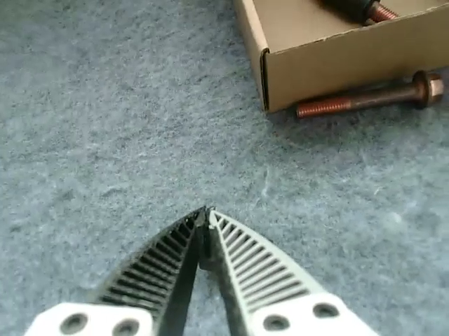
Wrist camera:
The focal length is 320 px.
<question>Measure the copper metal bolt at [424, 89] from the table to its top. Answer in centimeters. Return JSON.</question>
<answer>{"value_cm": 1.5}</answer>
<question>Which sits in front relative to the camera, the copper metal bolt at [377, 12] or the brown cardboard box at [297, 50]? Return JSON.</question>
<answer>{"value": "brown cardboard box"}</answer>
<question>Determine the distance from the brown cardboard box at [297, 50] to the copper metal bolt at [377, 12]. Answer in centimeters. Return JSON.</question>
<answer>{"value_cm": 8.1}</answer>
